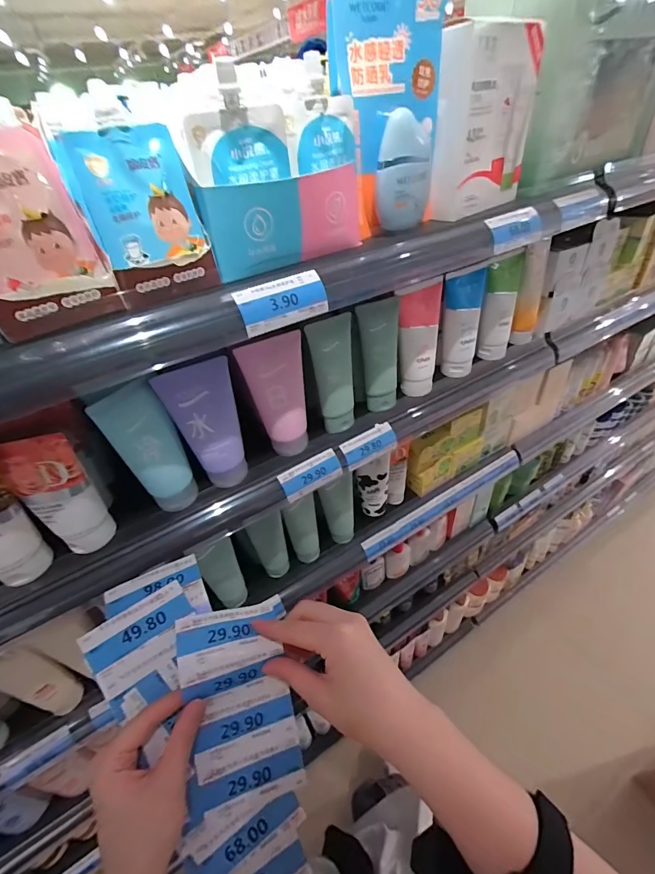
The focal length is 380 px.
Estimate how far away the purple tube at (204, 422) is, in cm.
41.0
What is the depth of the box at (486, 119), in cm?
39.5
